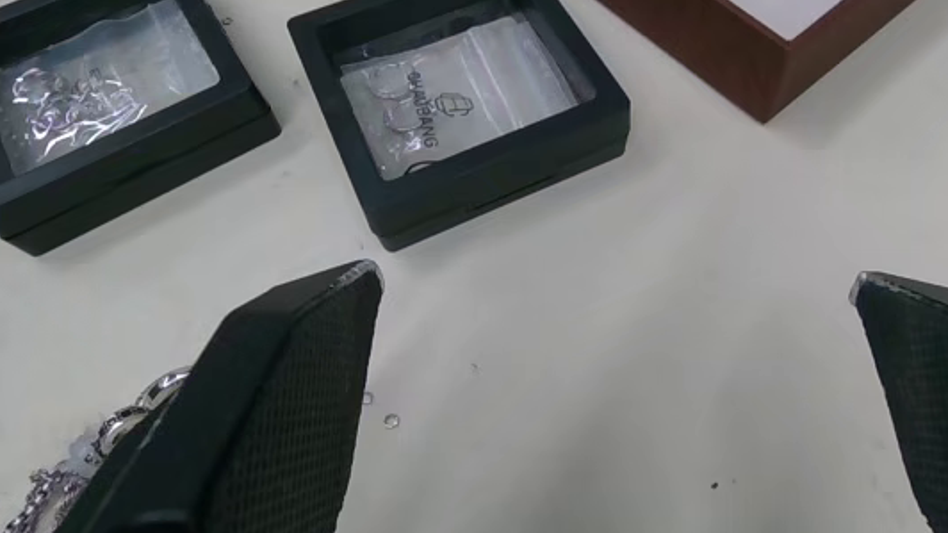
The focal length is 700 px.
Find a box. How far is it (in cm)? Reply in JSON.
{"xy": [400, 34], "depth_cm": 19.3}
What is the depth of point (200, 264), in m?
0.162
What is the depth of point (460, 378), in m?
0.147
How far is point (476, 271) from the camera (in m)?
0.161
